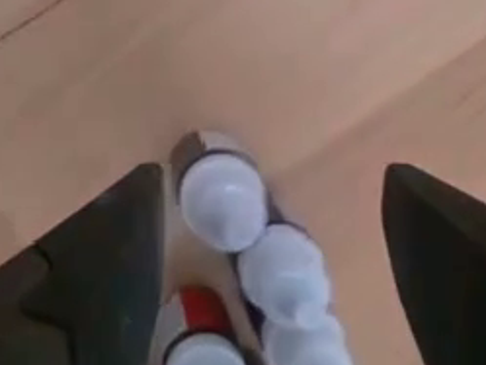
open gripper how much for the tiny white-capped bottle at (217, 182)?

1.8 centimeters

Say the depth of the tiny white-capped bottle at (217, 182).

13.3 centimeters

